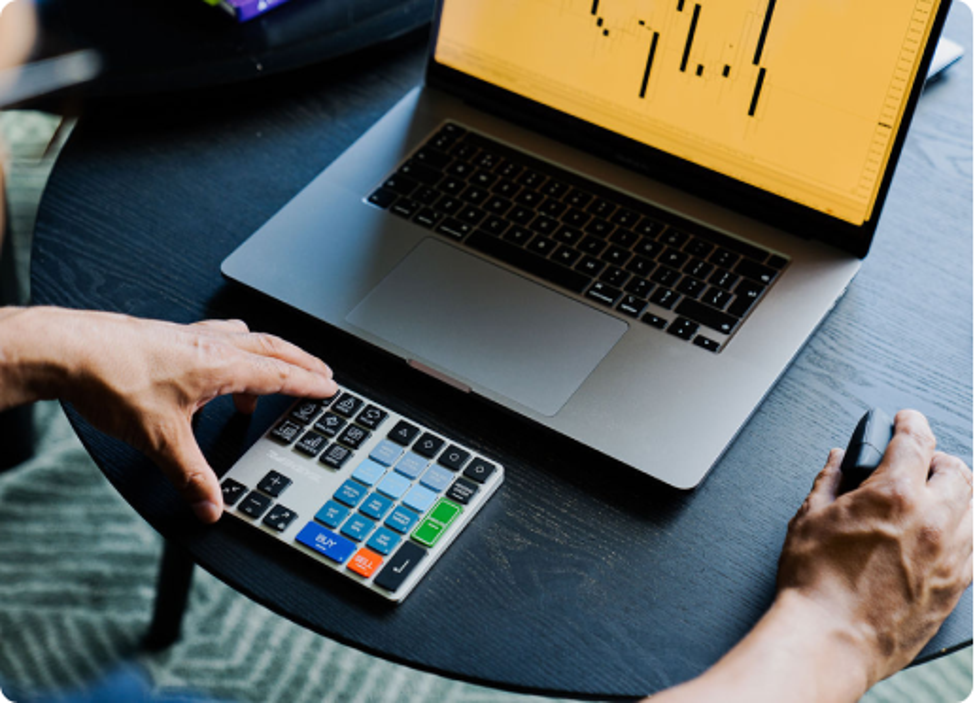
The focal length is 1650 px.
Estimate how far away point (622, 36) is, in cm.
111.8
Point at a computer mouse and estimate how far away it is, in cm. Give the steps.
Pixel: (866, 448)
Edges: (847, 488), (883, 411)
Apparent size = sqrt((883 - 847)^2 + (488 - 411)^2) = 85 px
Actual size ≈ 5.1 cm
Distance from the camera = focal length * actual size / apparent size = 1650 * 5.1 / 85 = 99.0 cm
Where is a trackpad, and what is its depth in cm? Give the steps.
Pixel: (490, 327)
Edges: (376, 290), (599, 361)
Apparent size = sqrt((599 - 376)^2 + (361 - 290)^2) = 234 px
Actual size ≈ 15.1 cm
Distance from the camera = focal length * actual size / apparent size = 1650 * 15.1 / 234 = 106.5 cm
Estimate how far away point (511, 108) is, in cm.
118.1
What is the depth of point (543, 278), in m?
1.092
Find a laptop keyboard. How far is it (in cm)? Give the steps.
Pixel: (581, 237)
Edges: (399, 169), (758, 301)
Apparent size = sqrt((758 - 399)^2 + (301 - 169)^2) = 382 px
Actual size ≈ 25.9 cm
Distance from the camera = focal length * actual size / apparent size = 1650 * 25.9 / 382 = 111.9 cm
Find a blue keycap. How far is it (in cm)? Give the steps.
Pixel: (325, 543)
Edges: (301, 531), (352, 554)
Apparent size = sqrt((352 - 301)^2 + (554 - 531)^2) = 56 px
Actual size ≈ 3.2 cm
Distance from the camera = focal length * actual size / apparent size = 1650 * 3.2 / 56 = 94.3 cm
